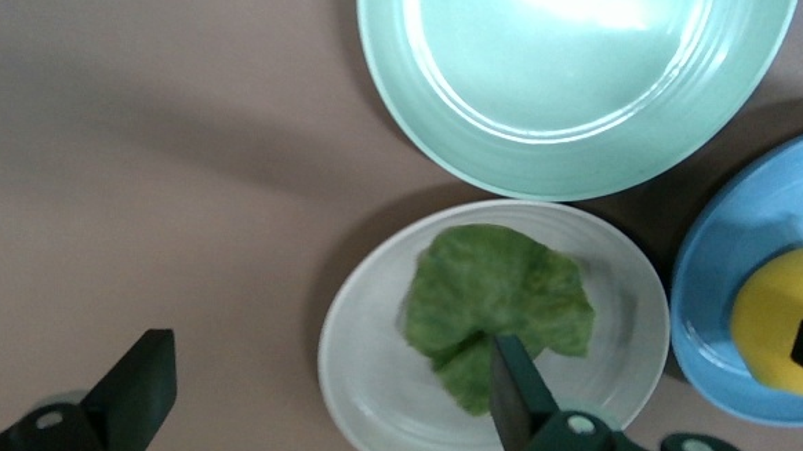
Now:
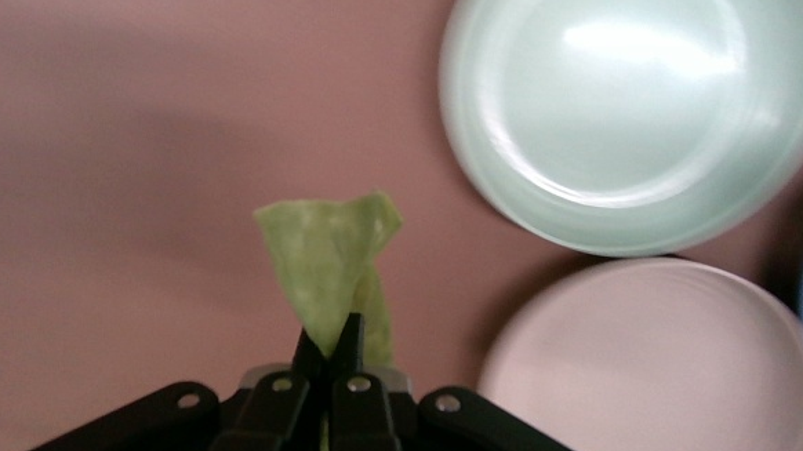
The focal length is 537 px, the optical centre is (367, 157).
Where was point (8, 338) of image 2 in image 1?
out of view
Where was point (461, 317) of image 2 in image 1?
[340, 250]
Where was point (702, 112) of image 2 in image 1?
[645, 56]
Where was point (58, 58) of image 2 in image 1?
out of view
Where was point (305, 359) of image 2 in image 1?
on the gripper
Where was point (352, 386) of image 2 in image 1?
on the gripper
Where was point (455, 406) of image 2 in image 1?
on the gripper
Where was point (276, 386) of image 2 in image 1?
on the gripper
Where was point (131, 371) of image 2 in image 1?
out of view
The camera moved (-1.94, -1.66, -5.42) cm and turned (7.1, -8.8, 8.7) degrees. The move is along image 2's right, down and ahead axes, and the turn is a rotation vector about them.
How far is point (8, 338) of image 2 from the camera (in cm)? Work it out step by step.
Match in image 1: out of view, so can't triangulate
Depth ≈ 36.7 cm
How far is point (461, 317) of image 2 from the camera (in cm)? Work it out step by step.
Match in image 1: (340, 250)
Lens distortion: small
With the camera's turn undone = (340, 250) rotated by (-7.1, 8.8, -8.7) degrees = (443, 318)
Shift in x = 443 - 461 = -18 px
Pixels from centre = 443 - 367 = 76 px
Depth = (focal length × move right - pixels from centre × move ahead) / shift = (537 × (-1.94) - 76 × (-5.42)) / (-18) = (-1041.78 - (-411.92)) / (-18) = -629.86 / (-18) = 35.0 cm
